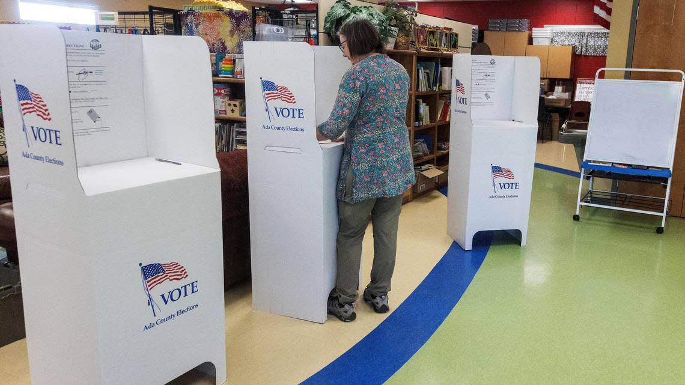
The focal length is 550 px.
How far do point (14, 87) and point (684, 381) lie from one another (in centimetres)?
320

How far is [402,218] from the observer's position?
5.37 meters

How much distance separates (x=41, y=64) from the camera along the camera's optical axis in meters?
1.88

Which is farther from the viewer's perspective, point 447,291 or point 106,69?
point 447,291

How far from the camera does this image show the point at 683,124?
5309 millimetres

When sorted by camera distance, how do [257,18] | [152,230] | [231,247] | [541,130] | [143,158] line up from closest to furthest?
[152,230] → [143,158] → [231,247] → [257,18] → [541,130]

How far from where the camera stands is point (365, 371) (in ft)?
8.90

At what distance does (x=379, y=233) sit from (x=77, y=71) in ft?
5.91

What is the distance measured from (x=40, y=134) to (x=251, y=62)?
1308 mm

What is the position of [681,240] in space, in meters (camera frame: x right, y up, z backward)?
(2.97, -0.42, -4.81)

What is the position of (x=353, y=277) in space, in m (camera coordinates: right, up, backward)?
(0.06, -0.49, -3.19)

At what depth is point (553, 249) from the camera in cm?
451

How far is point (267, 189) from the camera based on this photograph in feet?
10.3

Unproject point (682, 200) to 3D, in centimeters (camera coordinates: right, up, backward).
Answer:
(340, -8, -547)

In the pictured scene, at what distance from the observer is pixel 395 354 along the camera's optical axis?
9.45 ft

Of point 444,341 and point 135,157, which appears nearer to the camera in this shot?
point 135,157

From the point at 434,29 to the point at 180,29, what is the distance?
2890mm

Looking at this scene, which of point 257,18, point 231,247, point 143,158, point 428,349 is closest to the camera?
point 143,158

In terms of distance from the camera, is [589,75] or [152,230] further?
[589,75]

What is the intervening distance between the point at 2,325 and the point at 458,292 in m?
2.67

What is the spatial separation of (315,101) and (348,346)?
1.32 metres

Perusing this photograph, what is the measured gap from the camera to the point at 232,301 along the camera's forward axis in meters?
3.49

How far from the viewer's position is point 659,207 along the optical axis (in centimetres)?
556
